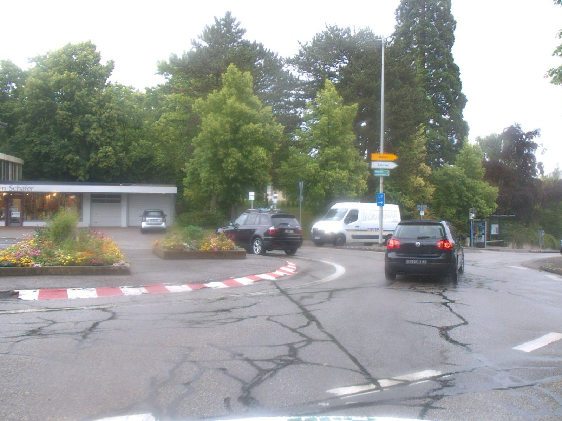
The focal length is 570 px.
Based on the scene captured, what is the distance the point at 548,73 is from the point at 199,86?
32.8m

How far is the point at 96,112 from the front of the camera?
190ft

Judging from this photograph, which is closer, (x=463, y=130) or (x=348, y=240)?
(x=348, y=240)

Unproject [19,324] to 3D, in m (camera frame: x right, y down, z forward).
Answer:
(-3.72, 1.55, 8.24)

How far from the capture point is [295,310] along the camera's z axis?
9310 mm

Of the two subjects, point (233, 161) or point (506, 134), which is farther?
point (506, 134)

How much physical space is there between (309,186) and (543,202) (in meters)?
27.5

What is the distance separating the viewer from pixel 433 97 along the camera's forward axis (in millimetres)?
58877

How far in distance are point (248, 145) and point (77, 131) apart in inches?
1038

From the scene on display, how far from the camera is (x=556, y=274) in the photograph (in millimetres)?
15266

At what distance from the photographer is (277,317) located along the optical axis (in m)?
8.64

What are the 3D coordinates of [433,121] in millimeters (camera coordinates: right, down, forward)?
(15543, -8677, 57254)

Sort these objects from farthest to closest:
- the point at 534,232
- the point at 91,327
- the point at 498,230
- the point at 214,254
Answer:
the point at 534,232 → the point at 498,230 → the point at 214,254 → the point at 91,327

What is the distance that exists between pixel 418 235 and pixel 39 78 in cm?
5273

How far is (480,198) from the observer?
1922 inches

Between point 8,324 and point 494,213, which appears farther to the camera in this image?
point 494,213

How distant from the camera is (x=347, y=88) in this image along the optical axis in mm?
45748

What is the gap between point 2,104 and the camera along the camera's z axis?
58.8 m

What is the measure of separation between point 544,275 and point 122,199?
36208 millimetres

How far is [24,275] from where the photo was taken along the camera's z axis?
1223 cm

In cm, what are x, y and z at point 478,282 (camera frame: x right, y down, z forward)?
(476, 167, 1353)

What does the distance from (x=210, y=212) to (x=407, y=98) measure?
1814 centimetres

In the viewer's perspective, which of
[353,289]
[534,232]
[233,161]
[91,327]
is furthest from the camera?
[534,232]
